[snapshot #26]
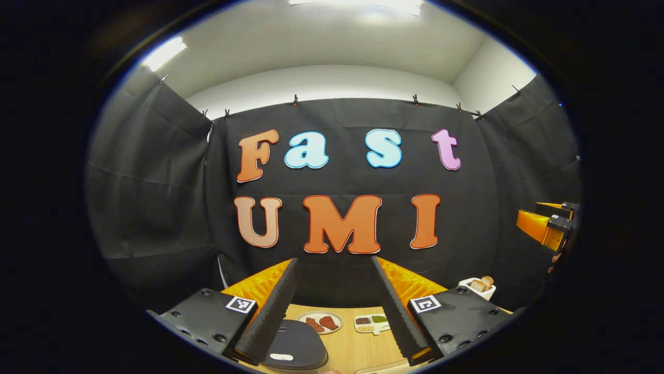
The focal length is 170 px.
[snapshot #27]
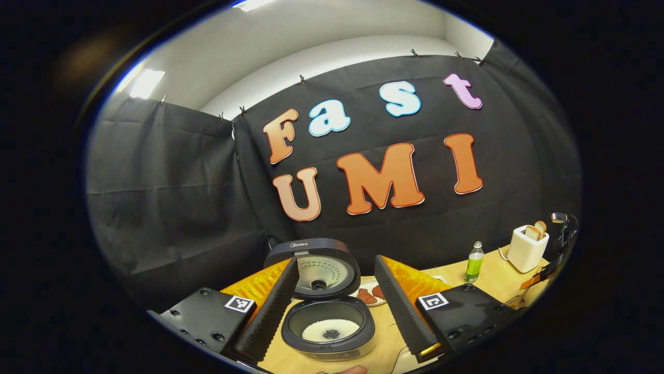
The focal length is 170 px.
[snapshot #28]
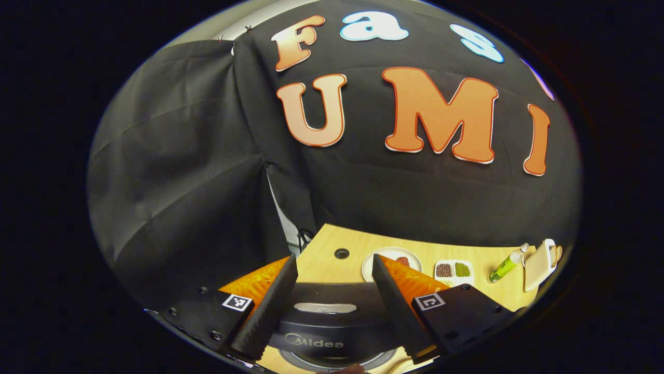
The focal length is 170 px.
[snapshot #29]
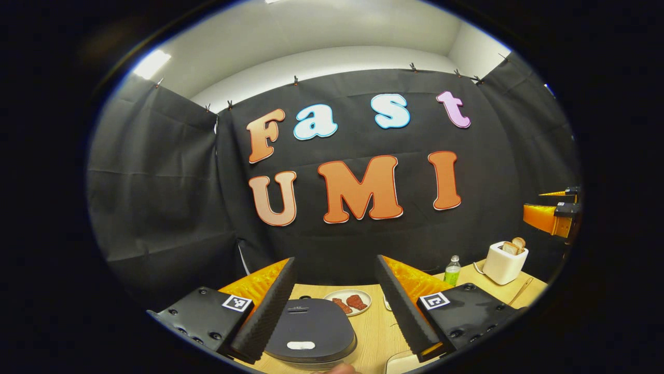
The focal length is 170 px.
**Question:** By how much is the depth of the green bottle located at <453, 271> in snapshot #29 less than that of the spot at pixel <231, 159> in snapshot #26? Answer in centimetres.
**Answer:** 51.2cm

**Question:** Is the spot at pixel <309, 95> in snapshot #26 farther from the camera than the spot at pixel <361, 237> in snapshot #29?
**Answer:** yep

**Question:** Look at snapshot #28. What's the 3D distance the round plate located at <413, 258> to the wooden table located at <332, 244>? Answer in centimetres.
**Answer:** 31.4cm

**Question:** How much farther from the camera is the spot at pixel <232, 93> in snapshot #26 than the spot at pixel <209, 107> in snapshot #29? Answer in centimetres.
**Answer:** 16.2cm

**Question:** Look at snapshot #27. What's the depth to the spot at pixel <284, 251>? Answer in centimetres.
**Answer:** 31.8cm

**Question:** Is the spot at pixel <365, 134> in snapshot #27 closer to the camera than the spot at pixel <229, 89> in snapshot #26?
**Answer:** yep

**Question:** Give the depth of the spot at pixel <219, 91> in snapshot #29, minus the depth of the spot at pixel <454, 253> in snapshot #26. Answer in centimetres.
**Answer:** 50.1cm

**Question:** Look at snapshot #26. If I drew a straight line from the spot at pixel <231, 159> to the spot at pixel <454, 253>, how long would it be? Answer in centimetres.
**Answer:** 140.2cm

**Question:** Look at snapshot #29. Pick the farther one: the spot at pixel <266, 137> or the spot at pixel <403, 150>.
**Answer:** the spot at pixel <266, 137>

